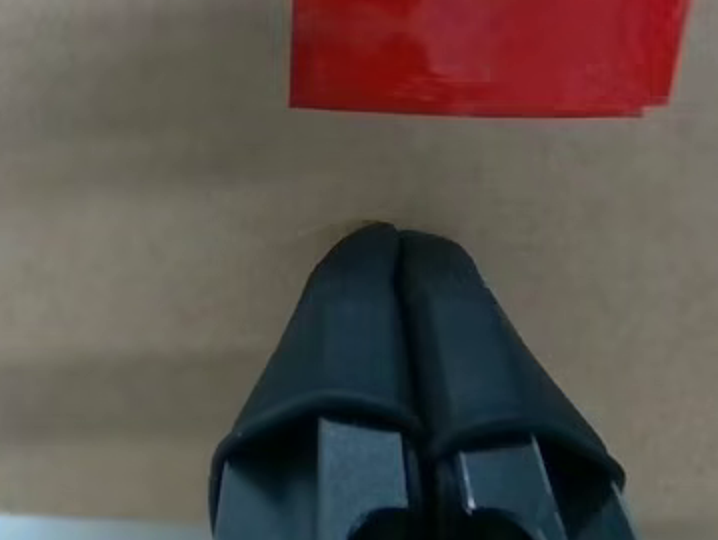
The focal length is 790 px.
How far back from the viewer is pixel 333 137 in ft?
0.317

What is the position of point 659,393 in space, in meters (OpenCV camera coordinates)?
(0.041, 0.017, 0.111)

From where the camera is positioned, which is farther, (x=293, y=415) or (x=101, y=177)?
(x=101, y=177)

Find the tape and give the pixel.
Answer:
(491, 23)

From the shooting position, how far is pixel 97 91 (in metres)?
0.093

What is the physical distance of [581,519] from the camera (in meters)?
0.061

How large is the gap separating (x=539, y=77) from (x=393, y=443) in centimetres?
5.3

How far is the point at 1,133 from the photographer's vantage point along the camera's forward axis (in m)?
0.094

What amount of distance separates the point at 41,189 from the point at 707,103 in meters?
0.083

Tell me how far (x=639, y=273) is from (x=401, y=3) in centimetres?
4.7

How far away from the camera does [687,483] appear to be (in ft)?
0.383

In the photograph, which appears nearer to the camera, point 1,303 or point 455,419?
point 455,419

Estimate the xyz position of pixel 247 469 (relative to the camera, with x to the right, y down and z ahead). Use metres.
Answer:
(-0.009, 0.015, 0.062)

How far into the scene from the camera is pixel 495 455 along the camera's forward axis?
6.2cm

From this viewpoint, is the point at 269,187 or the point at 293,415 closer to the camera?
the point at 293,415

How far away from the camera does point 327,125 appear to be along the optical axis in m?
0.096

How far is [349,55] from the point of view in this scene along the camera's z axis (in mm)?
93
